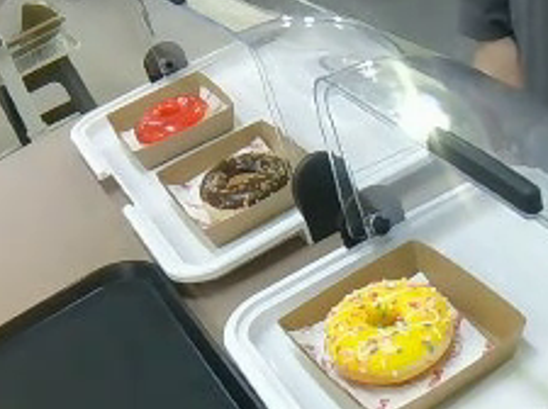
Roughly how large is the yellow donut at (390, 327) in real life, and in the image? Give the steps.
Physical size ~ 8.9 cm
Edge pixels: (325, 332), (454, 332)
Size in pixels = 454 - 325 = 129 px
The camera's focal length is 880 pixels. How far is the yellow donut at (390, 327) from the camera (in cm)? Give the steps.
Depth = focal length * physical size / size in pixels = 880 * 8.9 / 129 = 60.7 cm
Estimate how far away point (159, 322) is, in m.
0.73
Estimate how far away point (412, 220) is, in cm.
71.1
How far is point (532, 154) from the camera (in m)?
0.45
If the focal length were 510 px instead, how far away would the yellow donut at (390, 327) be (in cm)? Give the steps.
Depth = focal length * physical size / size in pixels = 510 * 8.9 / 129 = 35.2 cm
